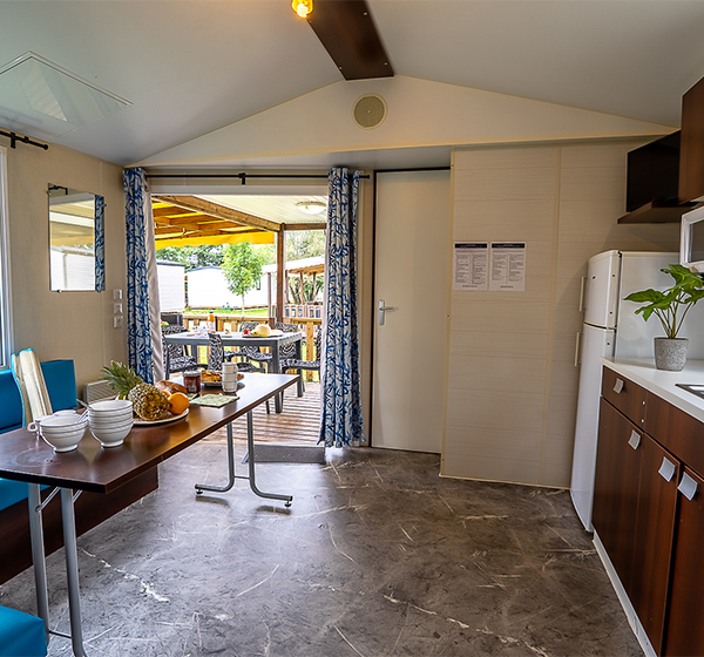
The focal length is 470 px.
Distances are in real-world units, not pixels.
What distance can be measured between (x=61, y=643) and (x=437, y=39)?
325 centimetres

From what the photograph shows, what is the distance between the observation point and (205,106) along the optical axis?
3145 millimetres

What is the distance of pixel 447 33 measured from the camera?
2.50m

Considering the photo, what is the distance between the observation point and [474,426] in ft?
10.7

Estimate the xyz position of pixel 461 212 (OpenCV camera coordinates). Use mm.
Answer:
(733, -773, 3162)

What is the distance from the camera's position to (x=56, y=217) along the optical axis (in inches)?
126

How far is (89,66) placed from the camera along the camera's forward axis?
2527 mm

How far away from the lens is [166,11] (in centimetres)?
226

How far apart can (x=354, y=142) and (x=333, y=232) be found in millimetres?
718

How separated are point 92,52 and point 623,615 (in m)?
3.62

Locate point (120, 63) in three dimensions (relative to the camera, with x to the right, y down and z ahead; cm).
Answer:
(-126, -144, 258)

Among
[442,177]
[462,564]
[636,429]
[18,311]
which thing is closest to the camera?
[636,429]

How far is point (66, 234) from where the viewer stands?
3.28m

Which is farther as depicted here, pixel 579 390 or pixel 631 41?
pixel 579 390

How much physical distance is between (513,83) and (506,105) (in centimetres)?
16

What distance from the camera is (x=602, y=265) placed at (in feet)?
8.36

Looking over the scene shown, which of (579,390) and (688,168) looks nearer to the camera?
(688,168)

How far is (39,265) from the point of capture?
3066mm

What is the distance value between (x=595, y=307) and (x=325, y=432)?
2.19m

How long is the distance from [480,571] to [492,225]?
6.76 ft

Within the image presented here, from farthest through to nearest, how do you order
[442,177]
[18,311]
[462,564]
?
[442,177], [18,311], [462,564]

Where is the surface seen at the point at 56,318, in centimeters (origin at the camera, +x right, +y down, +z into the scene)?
(-201, -7, 322)

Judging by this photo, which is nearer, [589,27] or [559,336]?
[589,27]
